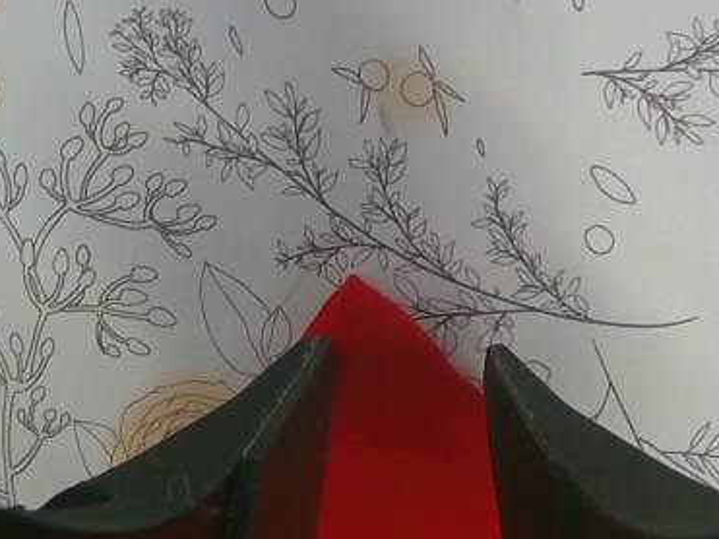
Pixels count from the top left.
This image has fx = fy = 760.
Estimate the camera's range to the spot at (390,175). (Unit: mm) Leave out the unit.
154
how far the spot at (390,175) from the spot at (128,117)
(Unit: mm) Leave out the unit.
54
What's the range from the camera to the spot at (138,386) in mm? Leave out the unit.
166
What's the distance between the spot at (47,318) and the spot at (115,6) in mm? Leave out the unit.
66
Where along the depth axis is the spot at (128,117), counting from the camera in mm? Leave out the unit.
156
Checking: how far is the spot at (47,318) from my camera right now in mm? Leave out the unit.
165
Estimate, in the real 3D scene, the distance from the spot at (138,386) to the spot at (407,359). (Unit: mm) Leave out the unit.
58
